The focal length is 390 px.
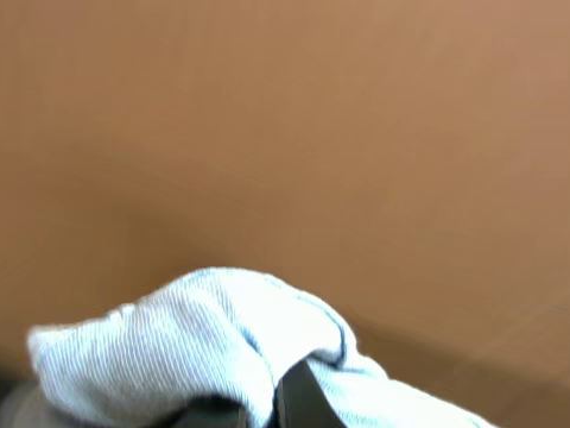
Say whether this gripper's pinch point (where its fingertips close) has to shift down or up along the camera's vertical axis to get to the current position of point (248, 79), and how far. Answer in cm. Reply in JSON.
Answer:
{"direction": "up", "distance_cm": 11.5}

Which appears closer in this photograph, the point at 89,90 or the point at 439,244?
the point at 89,90

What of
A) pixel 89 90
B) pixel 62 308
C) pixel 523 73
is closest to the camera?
pixel 523 73

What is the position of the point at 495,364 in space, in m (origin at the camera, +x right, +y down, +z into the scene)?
(0.233, 0.167, 0.437)

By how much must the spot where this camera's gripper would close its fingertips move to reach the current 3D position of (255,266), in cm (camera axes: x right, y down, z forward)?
(-2.1, 1.3, 25.1)

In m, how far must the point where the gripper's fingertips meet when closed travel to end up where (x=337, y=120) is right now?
0.18

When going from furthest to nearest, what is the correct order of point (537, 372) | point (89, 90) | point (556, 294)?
point (537, 372)
point (556, 294)
point (89, 90)

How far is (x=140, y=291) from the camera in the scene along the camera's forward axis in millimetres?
382

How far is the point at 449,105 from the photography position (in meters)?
0.23

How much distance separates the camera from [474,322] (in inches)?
15.13

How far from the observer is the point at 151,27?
21.4cm

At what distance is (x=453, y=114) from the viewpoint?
0.24 m

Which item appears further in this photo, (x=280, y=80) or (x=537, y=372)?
(x=537, y=372)

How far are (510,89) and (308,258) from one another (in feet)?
0.62

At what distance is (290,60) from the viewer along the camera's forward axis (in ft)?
0.73

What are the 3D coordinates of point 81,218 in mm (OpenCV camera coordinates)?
(-174, 4, 319)

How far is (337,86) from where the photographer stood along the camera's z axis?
9.07 inches

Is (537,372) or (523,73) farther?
(537,372)

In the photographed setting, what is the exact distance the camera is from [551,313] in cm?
37.0

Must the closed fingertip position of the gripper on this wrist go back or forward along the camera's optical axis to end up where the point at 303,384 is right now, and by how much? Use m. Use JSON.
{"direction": "back", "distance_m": 0.028}

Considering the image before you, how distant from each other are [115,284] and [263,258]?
159mm

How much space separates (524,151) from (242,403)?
0.26 m

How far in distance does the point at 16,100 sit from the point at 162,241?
15.0 centimetres

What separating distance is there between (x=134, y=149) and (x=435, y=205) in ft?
0.72

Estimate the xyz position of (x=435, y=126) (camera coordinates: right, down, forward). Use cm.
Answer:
(9.3, -5.4, 24.5)

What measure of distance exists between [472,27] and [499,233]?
162 mm

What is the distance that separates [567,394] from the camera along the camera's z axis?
47.6 cm
